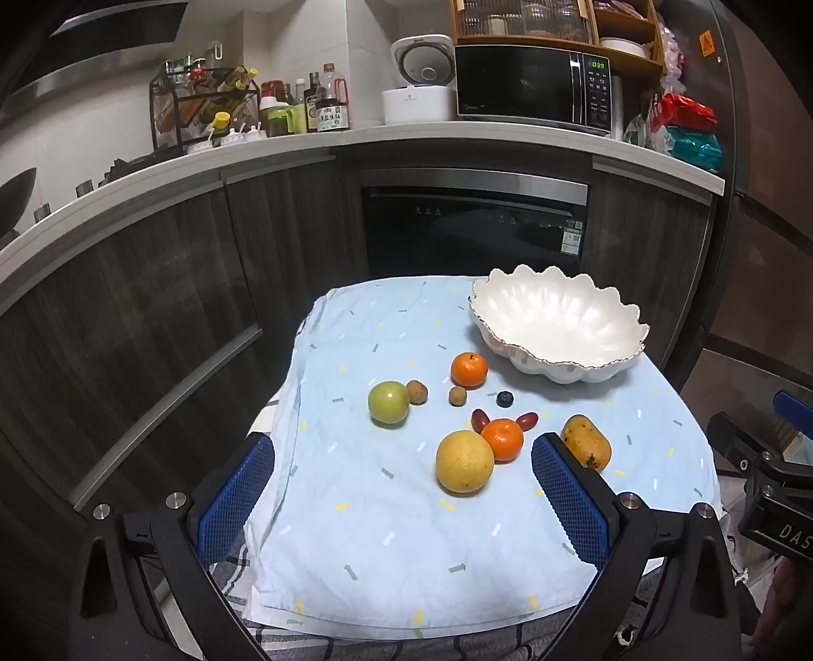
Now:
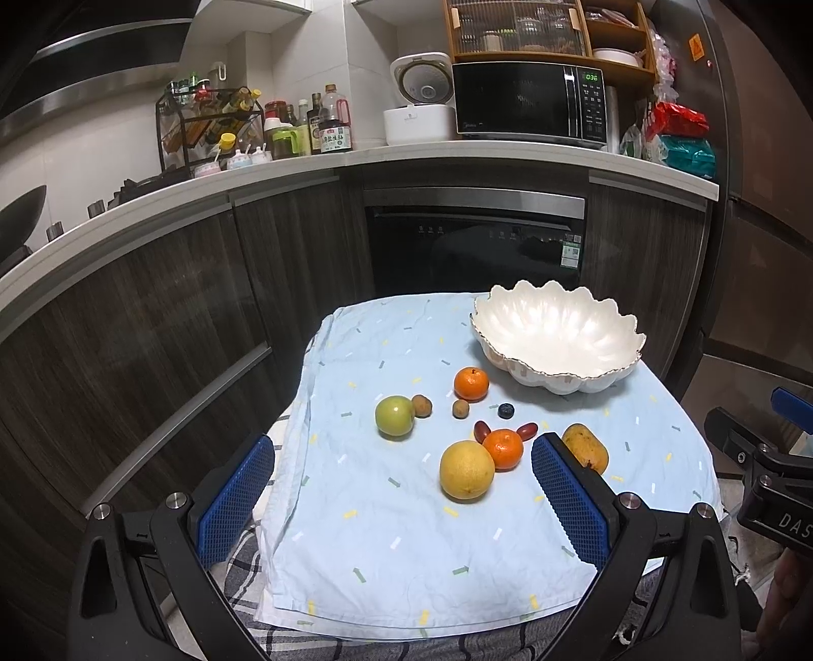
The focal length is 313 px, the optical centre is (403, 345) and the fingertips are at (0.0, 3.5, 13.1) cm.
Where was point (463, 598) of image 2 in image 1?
[459, 598]
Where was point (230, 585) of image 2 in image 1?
[217, 581]
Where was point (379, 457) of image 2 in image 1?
[372, 446]
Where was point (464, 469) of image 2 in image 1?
[462, 461]
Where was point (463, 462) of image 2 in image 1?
[461, 454]
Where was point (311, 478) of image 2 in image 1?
[300, 468]
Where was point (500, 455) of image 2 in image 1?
[499, 446]
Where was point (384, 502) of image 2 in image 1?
[376, 494]
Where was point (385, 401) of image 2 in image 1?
[379, 387]
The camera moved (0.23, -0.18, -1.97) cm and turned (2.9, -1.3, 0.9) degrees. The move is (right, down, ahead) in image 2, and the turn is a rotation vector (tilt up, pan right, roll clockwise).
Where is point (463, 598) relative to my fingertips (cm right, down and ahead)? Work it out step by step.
In image 1: (459, 598)
Lens distortion: too large to triangulate
Depth by eye: about 19.5 cm
Right of the camera: about 5.1 cm
Down from the camera: about 21.2 cm
From the fingertips = (right, down, depth) - fingertips = (5.1, 21.2, 19.5) - (0.0, 3.5, 13.1) = (5.1, 17.7, 6.4) cm
Would the fingertips close on that exact spot? no
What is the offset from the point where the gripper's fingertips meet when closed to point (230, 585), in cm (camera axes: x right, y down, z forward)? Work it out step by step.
In image 1: (217, 581)
Lens distortion: too large to triangulate
Depth by eye: about 19.5 cm
Right of the camera: about -16.3 cm
Down from the camera: about 22.6 cm
From the fingertips = (right, down, depth) - fingertips = (-16.3, 22.6, 19.5) - (0.0, 3.5, 13.1) = (-16.3, 19.1, 6.4) cm
Would the fingertips close on that exact spot? no
